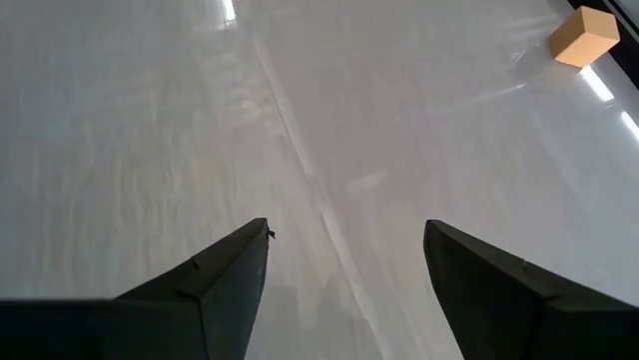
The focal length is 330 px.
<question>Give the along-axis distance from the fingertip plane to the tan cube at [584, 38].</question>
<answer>18.1 cm</answer>
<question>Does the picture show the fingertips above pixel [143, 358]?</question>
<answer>Yes</answer>
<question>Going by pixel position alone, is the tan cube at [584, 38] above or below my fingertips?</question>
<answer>Above</answer>
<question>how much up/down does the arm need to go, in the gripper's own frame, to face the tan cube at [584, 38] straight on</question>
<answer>Up by 7.2 cm</answer>
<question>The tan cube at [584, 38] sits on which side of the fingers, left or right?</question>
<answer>Right</answer>
